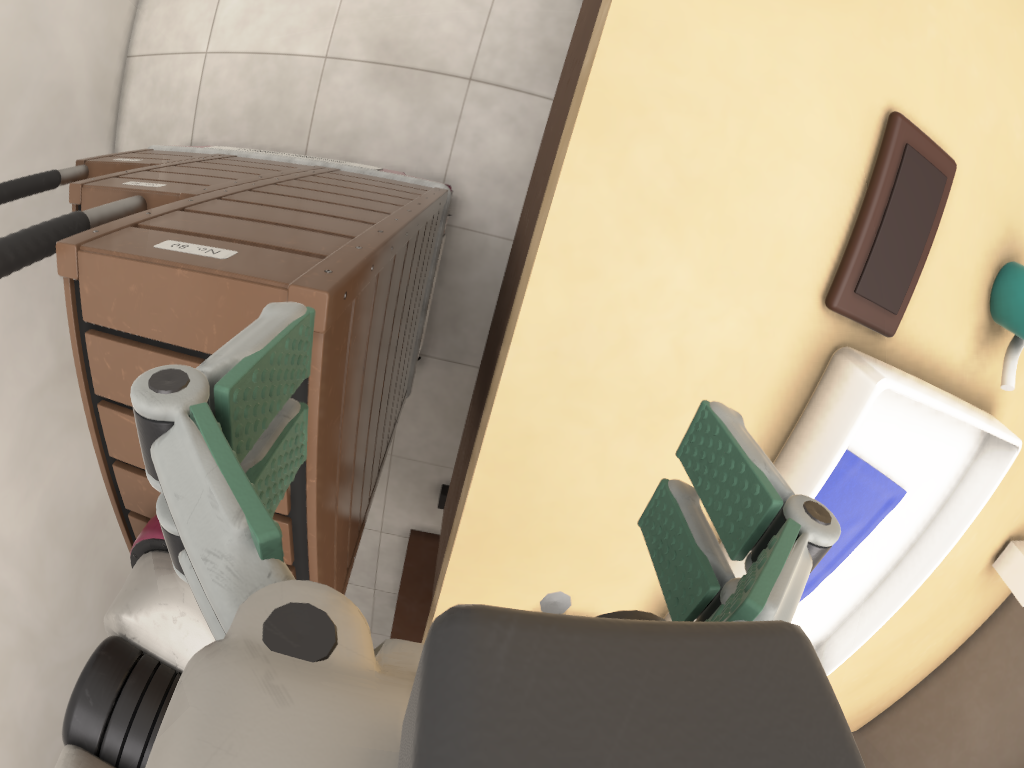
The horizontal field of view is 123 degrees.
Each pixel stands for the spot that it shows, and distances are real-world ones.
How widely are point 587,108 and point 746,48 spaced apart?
4.42 inches

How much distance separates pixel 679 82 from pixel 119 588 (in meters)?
2.147

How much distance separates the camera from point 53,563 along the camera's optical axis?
0.900m

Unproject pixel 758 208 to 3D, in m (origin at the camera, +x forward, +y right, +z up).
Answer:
(0.263, 0.158, 0.112)

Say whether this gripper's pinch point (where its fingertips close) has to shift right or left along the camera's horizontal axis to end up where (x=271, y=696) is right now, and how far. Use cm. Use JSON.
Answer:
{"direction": "left", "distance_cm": 1.8}

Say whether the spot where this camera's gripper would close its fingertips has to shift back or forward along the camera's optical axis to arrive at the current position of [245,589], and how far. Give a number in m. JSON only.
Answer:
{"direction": "back", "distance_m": 0.085}

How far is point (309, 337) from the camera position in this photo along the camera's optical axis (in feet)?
0.385

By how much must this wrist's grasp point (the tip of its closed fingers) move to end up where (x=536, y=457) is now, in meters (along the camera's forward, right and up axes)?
(0.215, 0.022, -0.040)

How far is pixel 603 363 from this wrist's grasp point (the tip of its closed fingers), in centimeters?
19.3

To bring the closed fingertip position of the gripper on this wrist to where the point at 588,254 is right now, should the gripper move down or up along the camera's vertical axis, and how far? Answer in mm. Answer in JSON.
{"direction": "up", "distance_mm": 92}

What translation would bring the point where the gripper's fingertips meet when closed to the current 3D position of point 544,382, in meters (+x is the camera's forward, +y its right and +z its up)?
(0.185, 0.026, 0.015)

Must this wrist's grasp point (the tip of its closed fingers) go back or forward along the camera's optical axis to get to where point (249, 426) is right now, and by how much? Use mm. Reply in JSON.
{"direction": "back", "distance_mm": 47}

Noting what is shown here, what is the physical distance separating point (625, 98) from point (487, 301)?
37.37 inches

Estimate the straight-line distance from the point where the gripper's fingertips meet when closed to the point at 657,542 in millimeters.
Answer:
60

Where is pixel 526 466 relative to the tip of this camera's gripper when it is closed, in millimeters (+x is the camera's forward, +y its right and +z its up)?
(219, 15, -48)

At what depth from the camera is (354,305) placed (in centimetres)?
36.8

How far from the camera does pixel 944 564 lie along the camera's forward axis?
1.589 ft

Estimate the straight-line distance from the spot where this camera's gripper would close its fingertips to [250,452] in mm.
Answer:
68

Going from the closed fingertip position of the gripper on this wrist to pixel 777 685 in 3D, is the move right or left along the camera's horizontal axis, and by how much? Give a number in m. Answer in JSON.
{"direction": "right", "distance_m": 0.023}

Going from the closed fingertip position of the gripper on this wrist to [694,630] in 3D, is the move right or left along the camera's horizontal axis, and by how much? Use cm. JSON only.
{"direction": "right", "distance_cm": 1.7}
